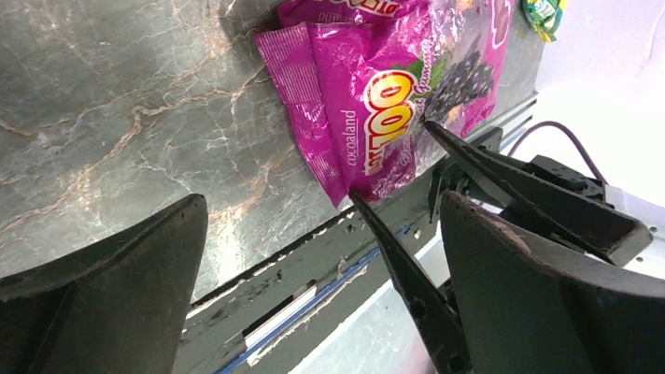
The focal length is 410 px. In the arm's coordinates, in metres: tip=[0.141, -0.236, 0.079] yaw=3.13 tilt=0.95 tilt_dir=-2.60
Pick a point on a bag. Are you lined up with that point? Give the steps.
Bag: at (401, 65)
Spot straight below the gripper: (205, 149)
Offset right in the picture ≈ 0.077 m
Offset up in the picture ≈ 0.034 m
Picture right, in the arm's axes = (cos(yaw), sin(yaw)) = (cos(3.13), sin(3.13)) = (-1.000, 0.012)
Picture up, in the arm's axes = (-sin(yaw), cos(yaw)) = (-0.012, -1.000)
Move = offset right × picture right + offset up × picture up = 0.077 × (-1.000, 0.012) + 0.034 × (-0.012, -1.000) = (-0.077, -0.033) m
Target = tip + move = (0.141, -0.236) + (-0.077, -0.033) = (0.064, -0.269) m
Length of the move = √((-0.077)² + (-0.033)²) = 0.084 m
Lined up (within 0.02 m)? 0.084 ≥ 0.02, so no
